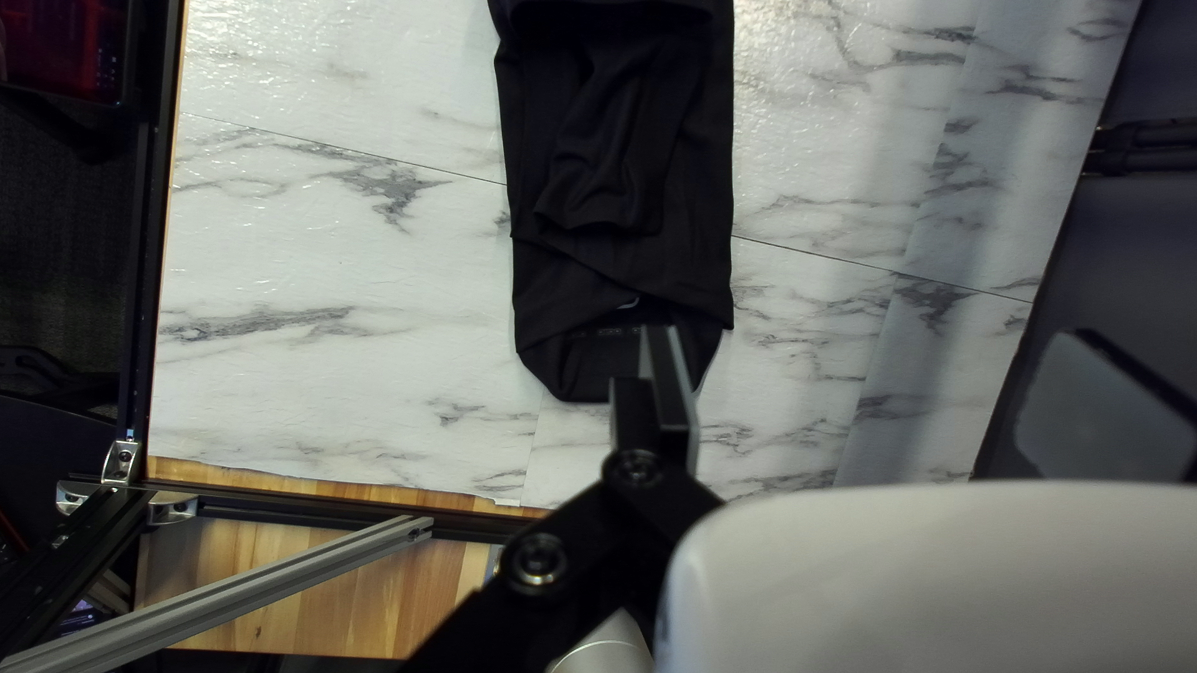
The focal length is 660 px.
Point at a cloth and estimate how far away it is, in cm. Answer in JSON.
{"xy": [613, 66], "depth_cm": 47.8}
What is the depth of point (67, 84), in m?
0.459
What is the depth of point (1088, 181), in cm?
62.4
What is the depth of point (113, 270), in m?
1.210
